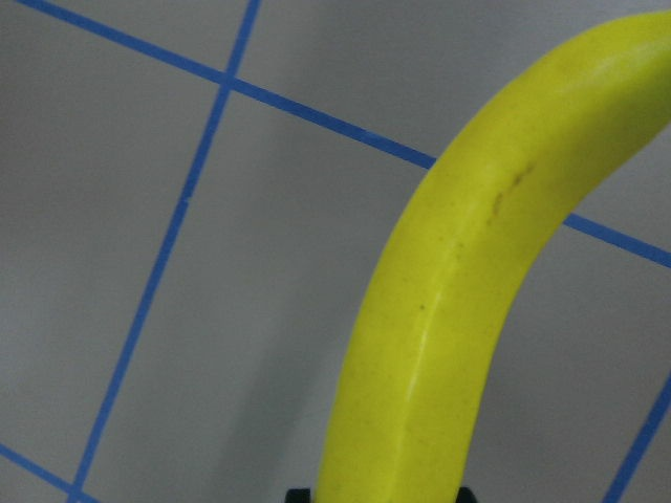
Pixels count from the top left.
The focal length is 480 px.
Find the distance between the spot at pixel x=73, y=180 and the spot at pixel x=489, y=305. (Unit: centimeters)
44.0
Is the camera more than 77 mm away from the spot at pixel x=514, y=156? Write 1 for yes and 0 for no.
1
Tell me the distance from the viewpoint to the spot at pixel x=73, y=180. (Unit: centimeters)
44.2
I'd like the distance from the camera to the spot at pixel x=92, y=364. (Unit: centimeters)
44.4
